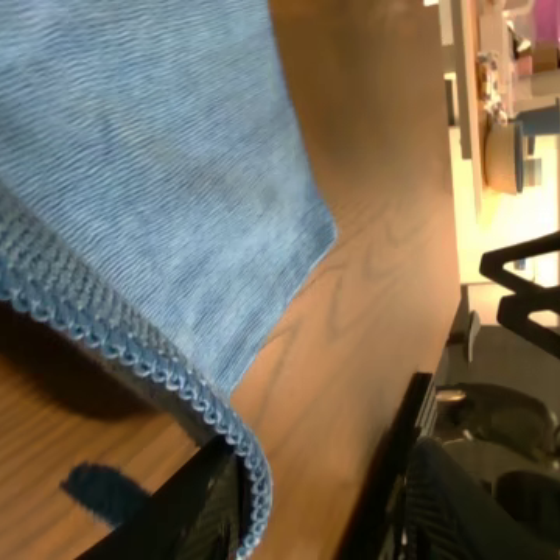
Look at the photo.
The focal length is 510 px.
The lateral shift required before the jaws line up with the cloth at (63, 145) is 9 centimetres left.
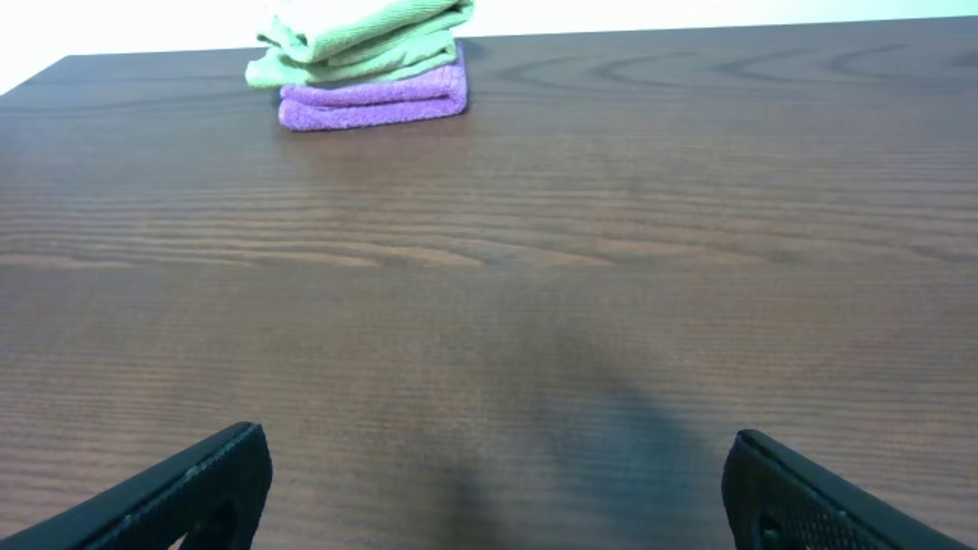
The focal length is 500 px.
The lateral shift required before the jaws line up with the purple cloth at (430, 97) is 5 centimetres left.
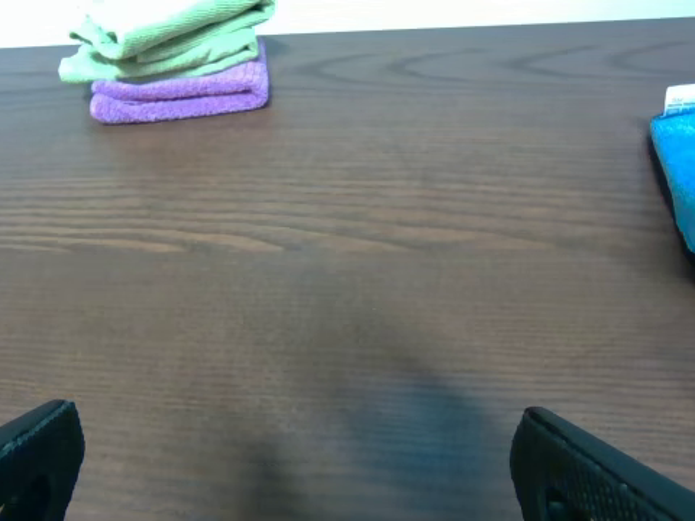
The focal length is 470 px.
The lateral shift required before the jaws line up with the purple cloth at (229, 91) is 6 centimetres left.
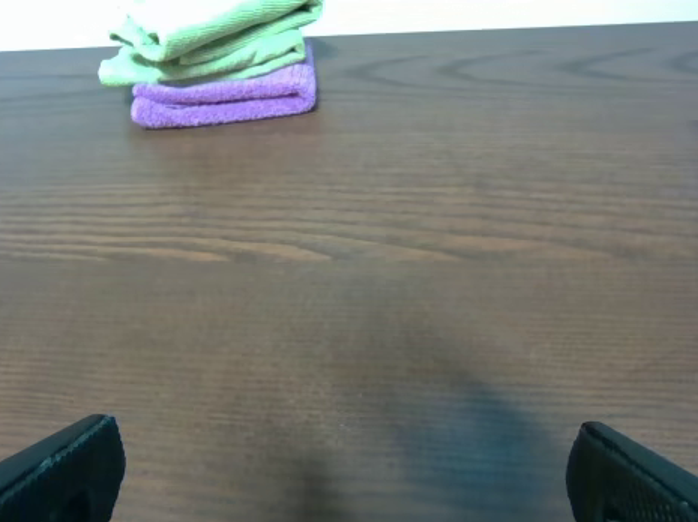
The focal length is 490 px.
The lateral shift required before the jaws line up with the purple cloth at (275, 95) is 6 centimetres left.
